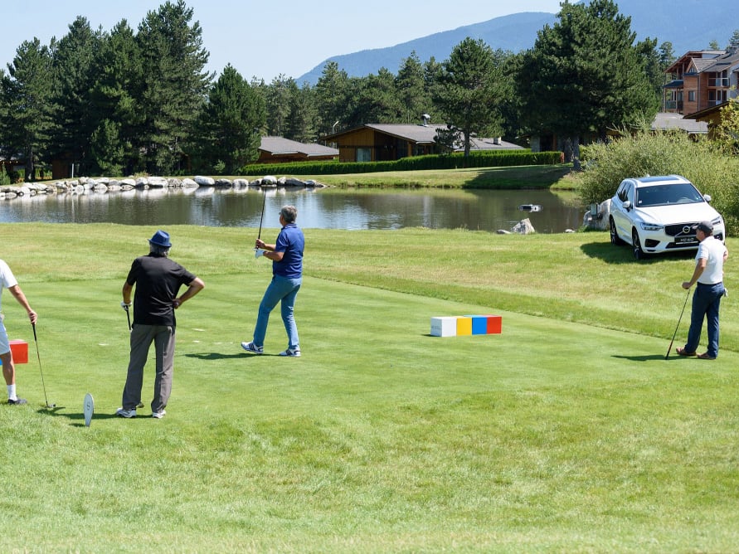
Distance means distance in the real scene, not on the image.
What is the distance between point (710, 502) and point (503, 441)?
2.56 m

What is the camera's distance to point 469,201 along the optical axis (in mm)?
79139

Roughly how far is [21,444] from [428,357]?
6.27 metres

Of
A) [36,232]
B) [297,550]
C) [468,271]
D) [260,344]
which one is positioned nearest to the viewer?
[297,550]

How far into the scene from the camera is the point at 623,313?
22.9 metres

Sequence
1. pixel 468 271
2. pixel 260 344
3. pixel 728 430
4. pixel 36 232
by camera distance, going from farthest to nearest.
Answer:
pixel 36 232, pixel 468 271, pixel 260 344, pixel 728 430

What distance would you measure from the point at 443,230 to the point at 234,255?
51.2 feet

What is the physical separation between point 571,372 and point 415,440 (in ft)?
12.2

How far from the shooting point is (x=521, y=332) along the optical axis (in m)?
17.4

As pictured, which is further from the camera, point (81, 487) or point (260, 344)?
point (260, 344)

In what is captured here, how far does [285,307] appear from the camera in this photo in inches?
577

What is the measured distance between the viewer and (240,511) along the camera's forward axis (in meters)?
9.14

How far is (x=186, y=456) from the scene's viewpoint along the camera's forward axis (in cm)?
1044

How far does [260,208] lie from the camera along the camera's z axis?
74054 mm

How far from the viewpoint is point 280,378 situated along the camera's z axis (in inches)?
519

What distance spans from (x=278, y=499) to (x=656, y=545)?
3637mm

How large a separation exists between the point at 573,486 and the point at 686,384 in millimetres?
4501

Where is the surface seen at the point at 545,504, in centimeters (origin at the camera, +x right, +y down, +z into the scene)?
(169, 219, 936)

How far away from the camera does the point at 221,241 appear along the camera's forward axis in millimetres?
38543

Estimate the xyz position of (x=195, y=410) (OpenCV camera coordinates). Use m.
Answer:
(-2.08, 1.60, 11.60)

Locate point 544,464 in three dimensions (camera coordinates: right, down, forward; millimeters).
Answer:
(1883, 2013, 10494)

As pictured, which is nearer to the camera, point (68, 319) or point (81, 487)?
point (81, 487)

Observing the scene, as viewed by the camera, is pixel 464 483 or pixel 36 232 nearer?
pixel 464 483
